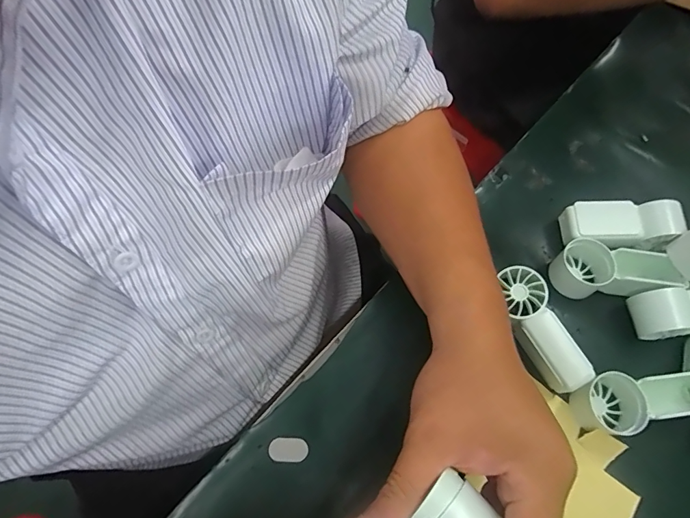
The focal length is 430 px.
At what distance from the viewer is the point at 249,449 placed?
0.970ft

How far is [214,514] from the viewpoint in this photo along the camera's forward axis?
0.934 ft

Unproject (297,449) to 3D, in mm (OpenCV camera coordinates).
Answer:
(-31, 130, 294)

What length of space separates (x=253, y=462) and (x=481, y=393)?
0.170 metres

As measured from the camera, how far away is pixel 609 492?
281mm

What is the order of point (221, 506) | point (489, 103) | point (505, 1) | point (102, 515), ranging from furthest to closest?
1. point (489, 103)
2. point (102, 515)
3. point (505, 1)
4. point (221, 506)

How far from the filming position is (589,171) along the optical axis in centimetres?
38.4

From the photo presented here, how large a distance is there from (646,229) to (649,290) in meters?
0.053

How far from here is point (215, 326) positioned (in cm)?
28.1

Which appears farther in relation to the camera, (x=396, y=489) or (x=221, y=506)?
(x=221, y=506)

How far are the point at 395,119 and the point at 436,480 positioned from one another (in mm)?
223

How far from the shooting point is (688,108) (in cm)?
42.2

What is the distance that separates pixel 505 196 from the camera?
37.6 centimetres

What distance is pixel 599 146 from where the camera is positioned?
0.390 metres

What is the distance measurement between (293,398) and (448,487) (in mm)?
140

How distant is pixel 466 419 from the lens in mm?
201

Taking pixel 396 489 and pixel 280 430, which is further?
pixel 280 430

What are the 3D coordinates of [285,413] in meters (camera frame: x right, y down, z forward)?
(-0.041, 0.109, 0.305)

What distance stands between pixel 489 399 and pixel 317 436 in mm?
140

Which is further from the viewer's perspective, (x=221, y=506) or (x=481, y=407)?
(x=221, y=506)

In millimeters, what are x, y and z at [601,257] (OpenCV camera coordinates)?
(203, -1, 325)

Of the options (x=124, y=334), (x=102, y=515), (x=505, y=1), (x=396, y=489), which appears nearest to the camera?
(x=396, y=489)
